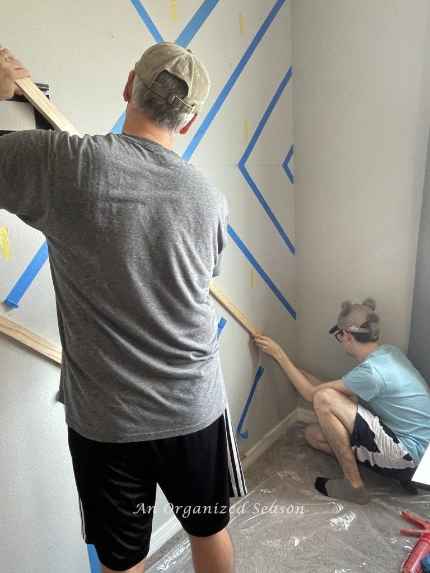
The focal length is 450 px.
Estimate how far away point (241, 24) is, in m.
2.023
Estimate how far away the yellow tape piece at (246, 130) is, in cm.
214.3
